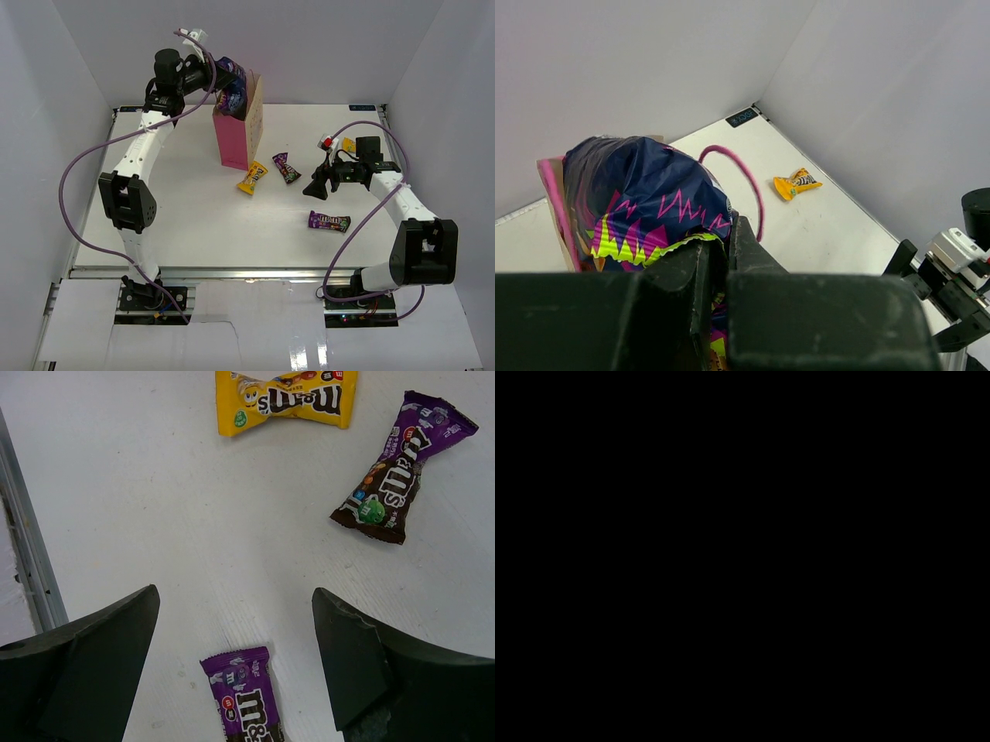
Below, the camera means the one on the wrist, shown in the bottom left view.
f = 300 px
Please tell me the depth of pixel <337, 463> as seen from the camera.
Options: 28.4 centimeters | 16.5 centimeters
28.4 centimeters
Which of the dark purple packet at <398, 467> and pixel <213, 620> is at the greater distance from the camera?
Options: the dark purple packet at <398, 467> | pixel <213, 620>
pixel <213, 620>
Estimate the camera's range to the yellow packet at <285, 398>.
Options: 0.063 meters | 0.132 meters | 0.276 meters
0.276 meters
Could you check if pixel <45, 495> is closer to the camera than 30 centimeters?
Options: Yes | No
No
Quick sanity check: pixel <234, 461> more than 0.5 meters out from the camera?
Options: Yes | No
No
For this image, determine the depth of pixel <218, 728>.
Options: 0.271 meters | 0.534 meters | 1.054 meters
0.271 meters
